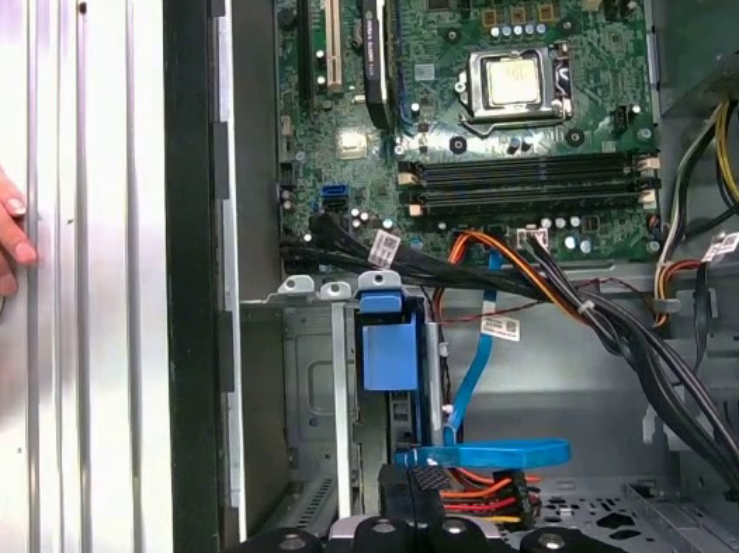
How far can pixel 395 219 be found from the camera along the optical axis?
368 millimetres

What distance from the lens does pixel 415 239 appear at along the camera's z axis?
365 millimetres

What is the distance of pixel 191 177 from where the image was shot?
0.220m

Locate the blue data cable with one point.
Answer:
(472, 376)

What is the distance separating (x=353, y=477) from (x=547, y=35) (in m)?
0.305

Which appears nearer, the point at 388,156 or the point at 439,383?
the point at 439,383

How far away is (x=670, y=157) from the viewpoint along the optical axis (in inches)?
14.19

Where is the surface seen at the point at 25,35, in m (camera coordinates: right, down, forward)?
(-0.269, -0.189, 0.433)

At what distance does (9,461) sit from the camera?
0.410 metres

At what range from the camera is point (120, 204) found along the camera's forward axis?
41.4 centimetres

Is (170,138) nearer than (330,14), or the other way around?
(170,138)

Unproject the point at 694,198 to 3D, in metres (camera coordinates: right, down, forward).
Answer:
(0.210, -0.050, 0.354)

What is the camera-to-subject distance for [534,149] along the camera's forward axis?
1.188 ft

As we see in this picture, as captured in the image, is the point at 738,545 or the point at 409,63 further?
the point at 409,63

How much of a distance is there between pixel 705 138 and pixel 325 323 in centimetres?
27.0

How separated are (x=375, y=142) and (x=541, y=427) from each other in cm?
22.1

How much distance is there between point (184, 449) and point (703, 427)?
8.69 inches

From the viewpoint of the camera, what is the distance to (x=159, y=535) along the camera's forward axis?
15.54 inches
